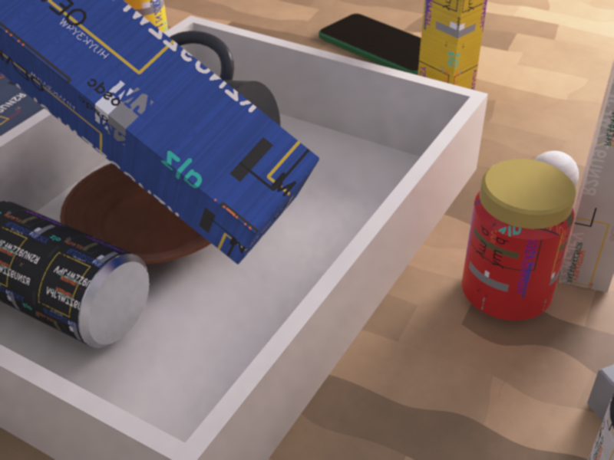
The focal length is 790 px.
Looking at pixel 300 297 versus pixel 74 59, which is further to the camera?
pixel 300 297

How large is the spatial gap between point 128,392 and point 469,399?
21.6 cm

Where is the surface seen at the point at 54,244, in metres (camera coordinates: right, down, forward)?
(-0.164, 0.010, 0.510)

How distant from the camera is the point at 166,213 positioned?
2.074 feet

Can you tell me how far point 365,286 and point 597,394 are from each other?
15.7 centimetres

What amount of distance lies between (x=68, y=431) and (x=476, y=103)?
392mm

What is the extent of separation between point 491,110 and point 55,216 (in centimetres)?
41.5

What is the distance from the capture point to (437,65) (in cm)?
73.9

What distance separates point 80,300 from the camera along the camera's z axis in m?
0.487

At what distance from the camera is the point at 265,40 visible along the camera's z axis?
0.713 m

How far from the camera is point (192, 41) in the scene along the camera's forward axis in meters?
0.599

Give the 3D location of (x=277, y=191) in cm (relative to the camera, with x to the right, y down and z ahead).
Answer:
(-1.8, -2.4, 47.7)

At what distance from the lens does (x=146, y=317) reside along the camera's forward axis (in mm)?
551

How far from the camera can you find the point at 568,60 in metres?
0.832

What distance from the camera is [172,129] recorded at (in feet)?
1.553

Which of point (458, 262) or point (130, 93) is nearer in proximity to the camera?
point (130, 93)

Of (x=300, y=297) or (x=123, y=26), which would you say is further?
(x=300, y=297)
